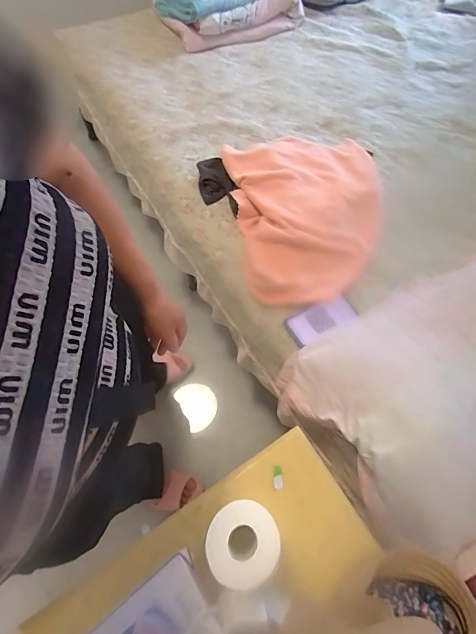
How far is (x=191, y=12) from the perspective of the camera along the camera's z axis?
1190 millimetres

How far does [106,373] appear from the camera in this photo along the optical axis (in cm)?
36.1

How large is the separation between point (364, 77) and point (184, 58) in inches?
25.79

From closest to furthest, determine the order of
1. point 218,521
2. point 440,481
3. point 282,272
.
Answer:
point 218,521 → point 440,481 → point 282,272

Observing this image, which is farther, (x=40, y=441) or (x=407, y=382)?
(x=407, y=382)

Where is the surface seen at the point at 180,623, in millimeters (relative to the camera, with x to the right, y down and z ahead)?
(-69, 374, 502)

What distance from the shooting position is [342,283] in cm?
84.5

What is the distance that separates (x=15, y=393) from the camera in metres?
0.229

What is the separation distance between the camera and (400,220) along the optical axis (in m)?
0.961

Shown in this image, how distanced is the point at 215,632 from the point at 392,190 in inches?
39.42

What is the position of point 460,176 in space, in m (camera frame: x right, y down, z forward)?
(0.658, -0.418, 1.042)

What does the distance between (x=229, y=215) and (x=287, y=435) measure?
0.559 metres

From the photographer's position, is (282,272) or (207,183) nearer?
(282,272)

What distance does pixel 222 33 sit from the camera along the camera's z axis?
49.08 inches

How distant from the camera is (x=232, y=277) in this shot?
2.940ft

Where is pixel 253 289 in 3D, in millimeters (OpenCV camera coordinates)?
(38, -67, 858)

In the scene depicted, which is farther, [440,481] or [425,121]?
[425,121]

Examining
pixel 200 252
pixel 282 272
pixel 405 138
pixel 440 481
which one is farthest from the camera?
pixel 405 138

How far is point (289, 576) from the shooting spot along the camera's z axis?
0.585 m

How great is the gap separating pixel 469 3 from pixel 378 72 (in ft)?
2.076

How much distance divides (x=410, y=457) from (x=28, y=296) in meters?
0.629

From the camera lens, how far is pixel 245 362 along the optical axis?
977mm

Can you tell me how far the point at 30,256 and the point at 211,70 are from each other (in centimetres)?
136.1
